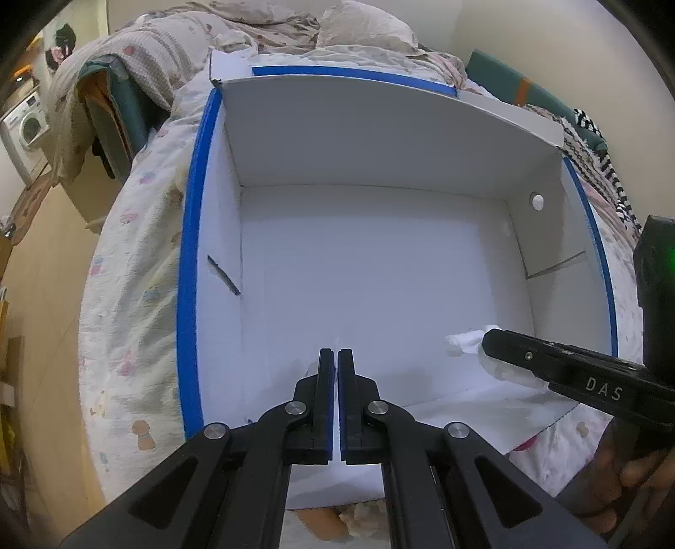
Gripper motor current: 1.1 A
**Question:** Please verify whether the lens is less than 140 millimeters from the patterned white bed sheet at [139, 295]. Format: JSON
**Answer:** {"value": false}

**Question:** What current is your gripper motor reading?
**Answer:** My gripper motor current reads 1.1 A.

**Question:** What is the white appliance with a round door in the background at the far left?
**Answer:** It looks like a front-loading washing machine.

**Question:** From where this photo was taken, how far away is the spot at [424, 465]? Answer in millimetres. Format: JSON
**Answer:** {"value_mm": 51}

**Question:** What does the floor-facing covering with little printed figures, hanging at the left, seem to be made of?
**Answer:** Fabric

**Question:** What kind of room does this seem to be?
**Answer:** A bedroom

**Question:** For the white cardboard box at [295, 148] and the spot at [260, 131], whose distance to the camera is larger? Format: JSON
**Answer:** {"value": "white cardboard box at [295, 148]"}

